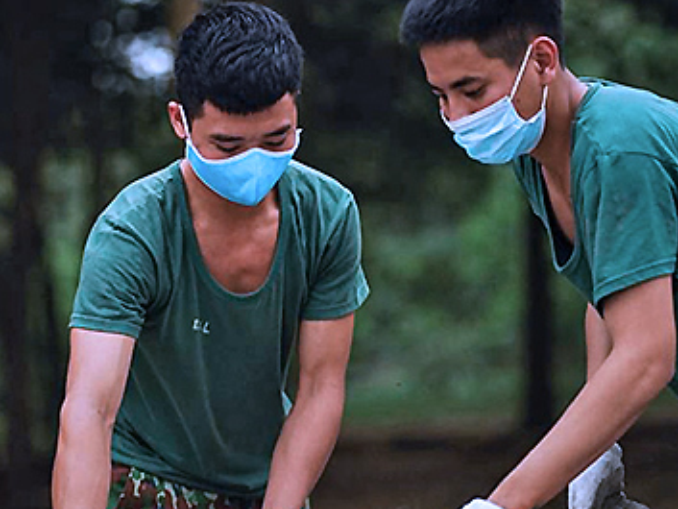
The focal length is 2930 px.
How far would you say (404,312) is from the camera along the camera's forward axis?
3041cm

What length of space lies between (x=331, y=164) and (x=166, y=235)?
11.5 m

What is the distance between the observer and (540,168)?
4.55 meters

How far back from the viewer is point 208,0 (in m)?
12.9

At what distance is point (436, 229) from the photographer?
30.5 metres

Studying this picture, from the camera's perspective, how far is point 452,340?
3000cm

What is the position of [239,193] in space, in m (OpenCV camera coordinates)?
(-0.17, -0.10, 4.98)

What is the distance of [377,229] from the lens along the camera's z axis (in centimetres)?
2904

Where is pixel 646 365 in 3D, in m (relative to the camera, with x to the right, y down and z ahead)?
(0.41, 0.15, 3.88)

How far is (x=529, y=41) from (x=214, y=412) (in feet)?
4.28

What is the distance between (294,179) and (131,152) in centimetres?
1020

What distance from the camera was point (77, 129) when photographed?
14609mm

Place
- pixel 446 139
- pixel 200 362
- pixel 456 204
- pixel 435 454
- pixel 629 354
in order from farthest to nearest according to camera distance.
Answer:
pixel 456 204
pixel 435 454
pixel 446 139
pixel 200 362
pixel 629 354

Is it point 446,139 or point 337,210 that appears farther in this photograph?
point 446,139

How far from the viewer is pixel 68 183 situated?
29085 millimetres

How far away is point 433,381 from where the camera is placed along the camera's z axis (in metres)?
28.7

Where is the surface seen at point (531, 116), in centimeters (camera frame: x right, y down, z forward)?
(28, -20, 424)

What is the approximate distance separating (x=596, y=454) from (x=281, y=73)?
1.20 metres

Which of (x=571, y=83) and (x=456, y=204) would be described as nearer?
(x=571, y=83)

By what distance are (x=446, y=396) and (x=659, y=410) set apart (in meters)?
8.32

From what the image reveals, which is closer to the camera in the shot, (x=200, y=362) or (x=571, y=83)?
(x=571, y=83)

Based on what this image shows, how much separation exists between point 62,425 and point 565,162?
94cm

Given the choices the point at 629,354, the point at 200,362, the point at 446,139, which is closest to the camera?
the point at 629,354
